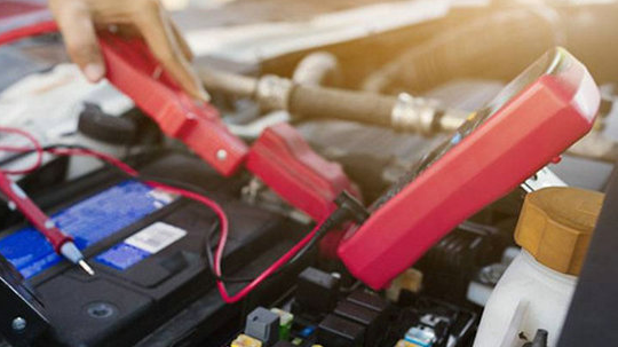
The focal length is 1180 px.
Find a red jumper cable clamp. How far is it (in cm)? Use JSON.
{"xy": [215, 136], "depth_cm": 68.5}
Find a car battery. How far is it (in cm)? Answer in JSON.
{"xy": [111, 243], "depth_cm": 62.8}
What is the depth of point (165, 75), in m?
0.737
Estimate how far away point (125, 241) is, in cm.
63.2
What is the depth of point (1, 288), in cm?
51.4
